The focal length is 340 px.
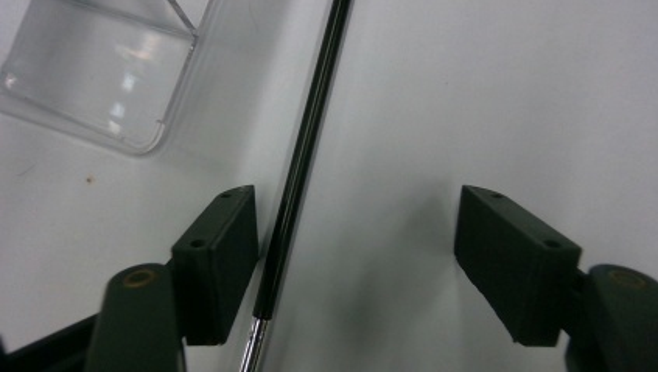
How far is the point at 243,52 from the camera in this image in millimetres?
112

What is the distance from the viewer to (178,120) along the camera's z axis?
4.29 inches

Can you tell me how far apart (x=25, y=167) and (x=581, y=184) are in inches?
7.09

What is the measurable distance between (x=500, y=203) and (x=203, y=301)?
0.07 metres

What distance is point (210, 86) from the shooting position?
111 mm

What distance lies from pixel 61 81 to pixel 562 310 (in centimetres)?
15.3

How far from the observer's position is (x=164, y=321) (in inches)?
1.96

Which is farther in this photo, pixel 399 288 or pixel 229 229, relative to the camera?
pixel 399 288

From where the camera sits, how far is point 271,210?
0.11 metres

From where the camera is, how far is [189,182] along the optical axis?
10.7 cm

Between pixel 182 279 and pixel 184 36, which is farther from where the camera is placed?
pixel 184 36

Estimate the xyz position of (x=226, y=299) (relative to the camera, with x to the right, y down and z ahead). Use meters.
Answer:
(-0.021, 0.023, 0.067)

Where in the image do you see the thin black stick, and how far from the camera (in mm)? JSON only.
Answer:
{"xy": [301, 171], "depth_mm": 107}

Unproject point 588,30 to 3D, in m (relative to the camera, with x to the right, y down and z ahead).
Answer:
(0.090, -0.054, 0.115)

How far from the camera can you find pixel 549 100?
11.2 cm

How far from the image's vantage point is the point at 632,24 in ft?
0.38

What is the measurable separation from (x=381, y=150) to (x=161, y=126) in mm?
72

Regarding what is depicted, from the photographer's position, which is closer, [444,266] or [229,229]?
[229,229]
